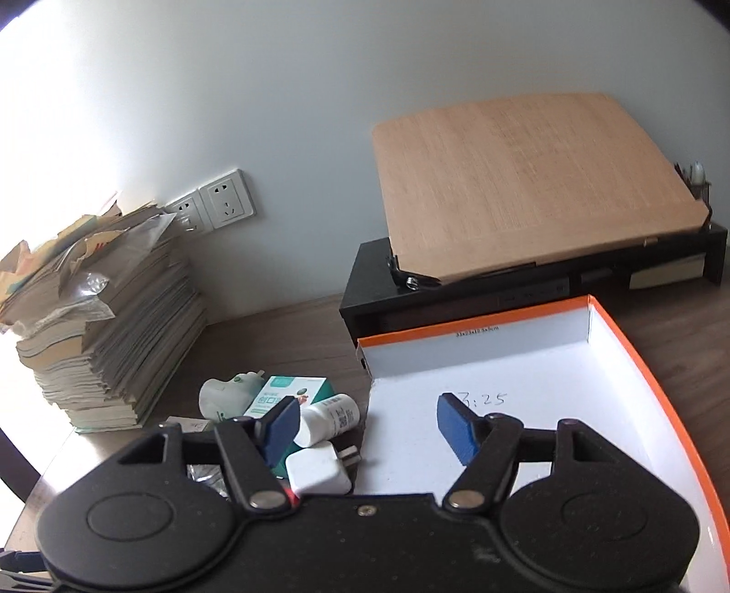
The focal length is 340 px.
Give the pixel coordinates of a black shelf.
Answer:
(548, 288)

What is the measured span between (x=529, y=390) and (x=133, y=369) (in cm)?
46.8

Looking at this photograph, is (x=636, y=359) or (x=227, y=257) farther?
(x=227, y=257)

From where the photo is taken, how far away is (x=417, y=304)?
1.028 ft

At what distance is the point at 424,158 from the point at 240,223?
31.4 centimetres

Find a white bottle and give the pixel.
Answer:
[330, 416]

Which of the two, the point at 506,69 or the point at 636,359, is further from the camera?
the point at 506,69

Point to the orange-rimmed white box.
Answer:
(612, 319)

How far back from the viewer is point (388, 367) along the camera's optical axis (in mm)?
328

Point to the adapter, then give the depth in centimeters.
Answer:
(316,473), 23.2 centimeters

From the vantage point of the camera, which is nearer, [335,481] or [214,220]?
[335,481]

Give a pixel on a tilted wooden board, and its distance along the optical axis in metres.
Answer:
[524,181], 0.313 metres

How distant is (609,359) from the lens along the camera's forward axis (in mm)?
236

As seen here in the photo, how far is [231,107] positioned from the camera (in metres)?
0.412

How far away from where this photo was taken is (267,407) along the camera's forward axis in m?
0.303

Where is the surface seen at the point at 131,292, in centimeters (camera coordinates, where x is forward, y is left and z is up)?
(42.5, 35.7, 4.2)

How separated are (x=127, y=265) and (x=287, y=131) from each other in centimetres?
29.1

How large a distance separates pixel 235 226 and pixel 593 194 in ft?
1.685

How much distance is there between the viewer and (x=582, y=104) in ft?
1.073

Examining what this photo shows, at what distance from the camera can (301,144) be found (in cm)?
44.1

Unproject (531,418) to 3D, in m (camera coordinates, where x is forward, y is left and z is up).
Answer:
(0.240, -0.129, -0.078)

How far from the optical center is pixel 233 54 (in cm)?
36.4
